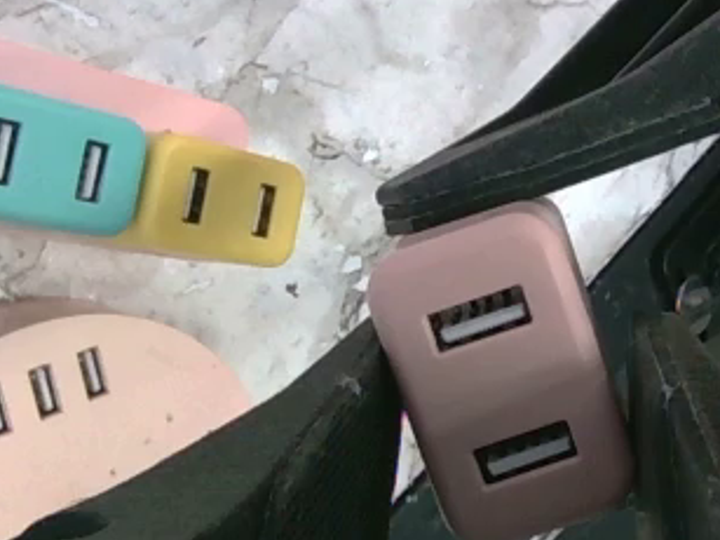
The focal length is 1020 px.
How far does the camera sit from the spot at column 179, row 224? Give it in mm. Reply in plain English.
The spot at column 179, row 224 lies at roughly 235 millimetres from the camera.

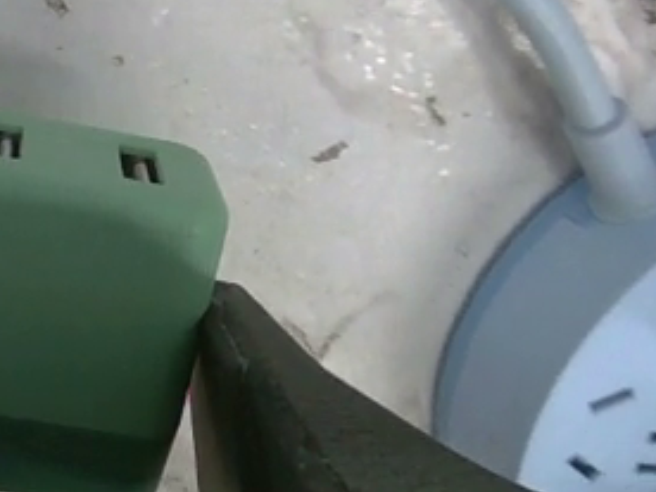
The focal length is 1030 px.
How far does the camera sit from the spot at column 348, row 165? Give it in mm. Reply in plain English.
The spot at column 348, row 165 lies at roughly 185 millimetres from the camera.

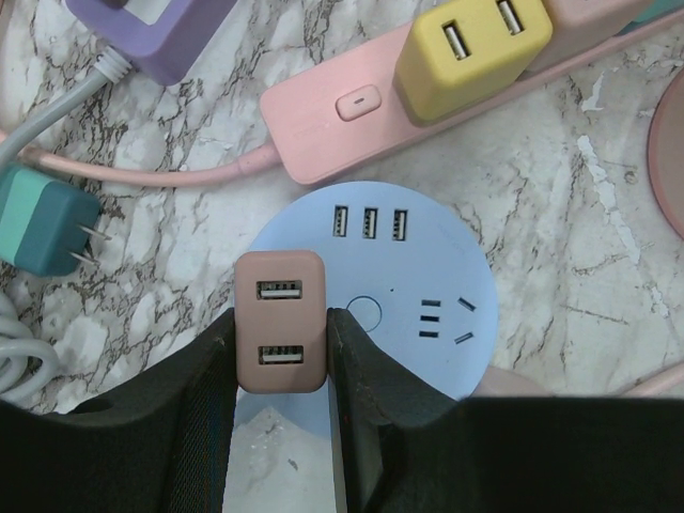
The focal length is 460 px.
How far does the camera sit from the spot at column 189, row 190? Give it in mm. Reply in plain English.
The spot at column 189, row 190 lies at roughly 216 millimetres from the camera.

